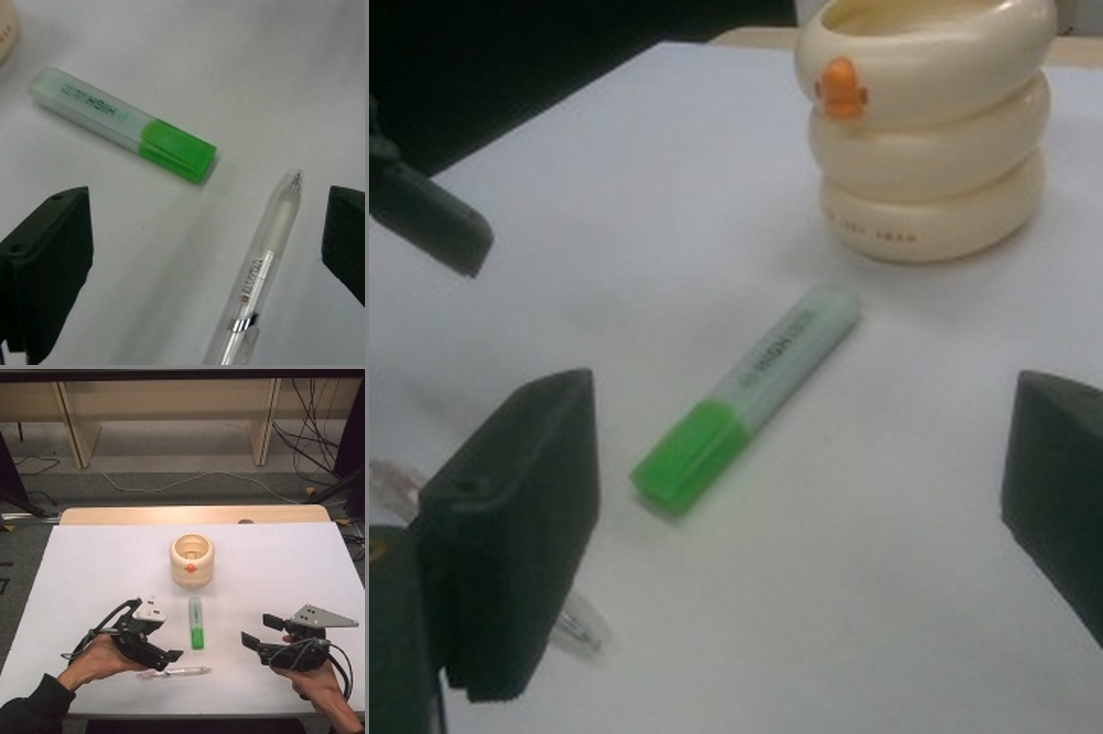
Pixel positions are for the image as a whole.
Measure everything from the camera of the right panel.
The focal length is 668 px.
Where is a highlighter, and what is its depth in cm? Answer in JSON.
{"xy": [743, 402], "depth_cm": 24.4}
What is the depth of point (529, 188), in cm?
46.0
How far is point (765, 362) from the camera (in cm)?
25.5
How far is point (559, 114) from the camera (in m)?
0.547
